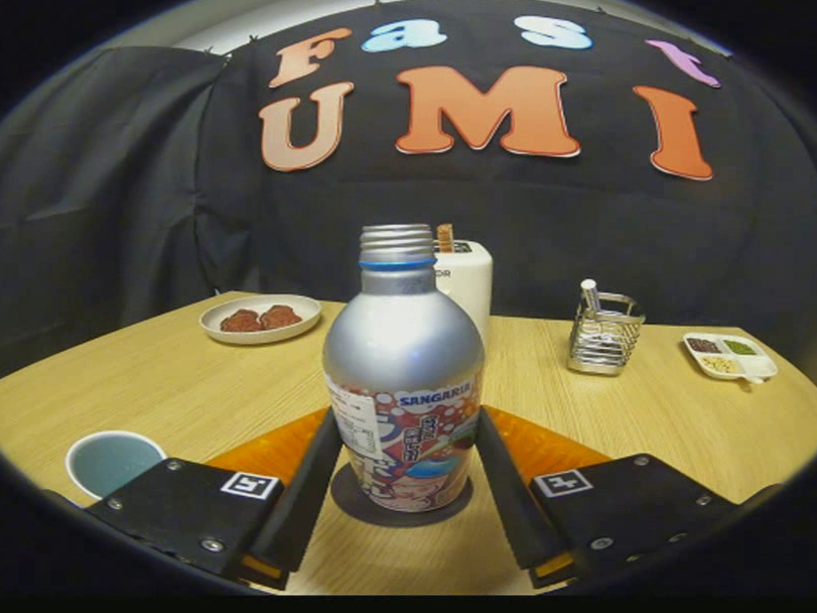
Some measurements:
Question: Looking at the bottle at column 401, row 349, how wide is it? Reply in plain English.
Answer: Close to 57 mm.

